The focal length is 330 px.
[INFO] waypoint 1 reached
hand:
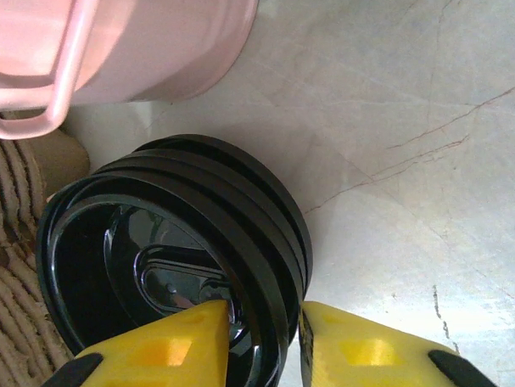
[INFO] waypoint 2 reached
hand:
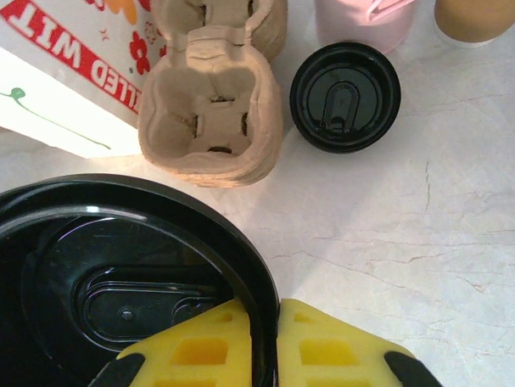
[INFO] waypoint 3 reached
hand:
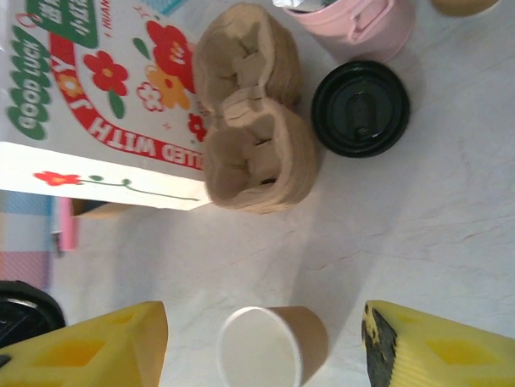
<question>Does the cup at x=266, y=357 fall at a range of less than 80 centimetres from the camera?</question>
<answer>Yes.</answer>
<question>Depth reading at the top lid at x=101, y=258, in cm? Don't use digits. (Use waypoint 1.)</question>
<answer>Thirteen centimetres.</answer>
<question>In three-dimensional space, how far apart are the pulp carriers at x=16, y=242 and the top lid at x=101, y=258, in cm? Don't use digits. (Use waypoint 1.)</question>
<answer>Five centimetres.</answer>
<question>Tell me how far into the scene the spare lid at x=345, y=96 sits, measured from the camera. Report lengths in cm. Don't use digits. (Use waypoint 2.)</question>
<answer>Twenty-nine centimetres.</answer>
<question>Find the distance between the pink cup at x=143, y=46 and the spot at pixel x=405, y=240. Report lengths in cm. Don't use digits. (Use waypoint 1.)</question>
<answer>Ten centimetres.</answer>
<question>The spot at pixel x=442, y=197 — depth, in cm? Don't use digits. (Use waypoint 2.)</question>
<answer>Twenty-eight centimetres.</answer>
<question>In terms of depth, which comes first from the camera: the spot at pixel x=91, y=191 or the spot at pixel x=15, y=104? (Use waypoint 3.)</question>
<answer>The spot at pixel x=15, y=104.</answer>
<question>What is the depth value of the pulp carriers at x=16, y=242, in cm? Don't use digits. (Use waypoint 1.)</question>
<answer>Fourteen centimetres.</answer>
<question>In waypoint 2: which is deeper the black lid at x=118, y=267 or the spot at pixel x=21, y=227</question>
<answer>The black lid at x=118, y=267.</answer>
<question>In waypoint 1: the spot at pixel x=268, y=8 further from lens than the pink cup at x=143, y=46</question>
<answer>Yes.</answer>
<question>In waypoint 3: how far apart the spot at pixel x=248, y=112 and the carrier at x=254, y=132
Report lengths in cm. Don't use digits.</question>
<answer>Three centimetres.</answer>
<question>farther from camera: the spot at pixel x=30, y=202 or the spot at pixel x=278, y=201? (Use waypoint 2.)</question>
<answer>The spot at pixel x=278, y=201.</answer>
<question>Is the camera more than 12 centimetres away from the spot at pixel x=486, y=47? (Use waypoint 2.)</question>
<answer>Yes.</answer>
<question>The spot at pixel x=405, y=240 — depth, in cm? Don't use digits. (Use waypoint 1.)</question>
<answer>Twelve centimetres.</answer>
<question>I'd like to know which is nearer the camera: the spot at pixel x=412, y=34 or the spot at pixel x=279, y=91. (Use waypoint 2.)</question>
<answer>The spot at pixel x=279, y=91.</answer>
